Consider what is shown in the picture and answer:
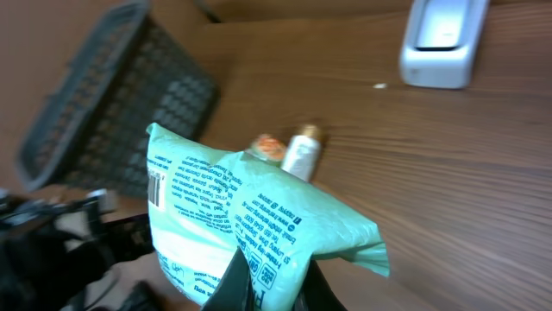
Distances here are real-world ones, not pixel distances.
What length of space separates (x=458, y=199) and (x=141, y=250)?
501 mm

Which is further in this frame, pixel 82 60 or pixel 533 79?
pixel 82 60

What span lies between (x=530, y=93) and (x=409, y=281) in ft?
0.988

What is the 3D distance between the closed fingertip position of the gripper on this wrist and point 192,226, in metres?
0.031

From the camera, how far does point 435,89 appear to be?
44.9 centimetres

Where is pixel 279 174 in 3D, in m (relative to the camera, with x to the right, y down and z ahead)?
(0.002, 0.007, 0.101)

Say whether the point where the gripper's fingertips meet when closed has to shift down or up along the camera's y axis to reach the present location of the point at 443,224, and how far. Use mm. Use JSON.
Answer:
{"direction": "down", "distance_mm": 59}

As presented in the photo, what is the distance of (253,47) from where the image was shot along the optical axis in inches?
30.49

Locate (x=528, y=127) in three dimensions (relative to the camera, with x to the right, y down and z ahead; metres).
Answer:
(0.333, -0.035, 0.362)

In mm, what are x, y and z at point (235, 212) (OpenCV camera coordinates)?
(-12, 19, 91)

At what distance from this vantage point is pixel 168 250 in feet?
0.355

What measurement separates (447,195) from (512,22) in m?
0.289

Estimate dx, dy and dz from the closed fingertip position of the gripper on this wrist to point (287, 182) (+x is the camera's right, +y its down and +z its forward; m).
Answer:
(0.005, -0.025, 0.002)

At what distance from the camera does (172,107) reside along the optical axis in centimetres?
64.0

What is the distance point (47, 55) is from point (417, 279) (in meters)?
1.038

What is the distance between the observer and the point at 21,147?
2.151 feet

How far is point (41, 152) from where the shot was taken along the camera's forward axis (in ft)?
2.251

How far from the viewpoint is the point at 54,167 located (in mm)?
485

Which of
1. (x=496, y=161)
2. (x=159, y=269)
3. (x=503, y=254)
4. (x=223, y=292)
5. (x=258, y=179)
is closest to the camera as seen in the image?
(x=223, y=292)

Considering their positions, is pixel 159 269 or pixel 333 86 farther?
pixel 159 269

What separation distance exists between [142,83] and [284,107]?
299 mm

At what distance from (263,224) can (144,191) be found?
0.636 meters

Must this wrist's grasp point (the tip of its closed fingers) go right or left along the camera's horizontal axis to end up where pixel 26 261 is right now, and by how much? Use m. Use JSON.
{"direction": "left", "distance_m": 0.319}

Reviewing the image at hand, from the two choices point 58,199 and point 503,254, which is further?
point 58,199

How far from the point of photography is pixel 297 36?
687 mm

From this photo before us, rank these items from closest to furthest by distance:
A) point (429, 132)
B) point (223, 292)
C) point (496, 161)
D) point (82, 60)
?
point (223, 292), point (496, 161), point (429, 132), point (82, 60)

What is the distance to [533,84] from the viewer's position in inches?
14.87
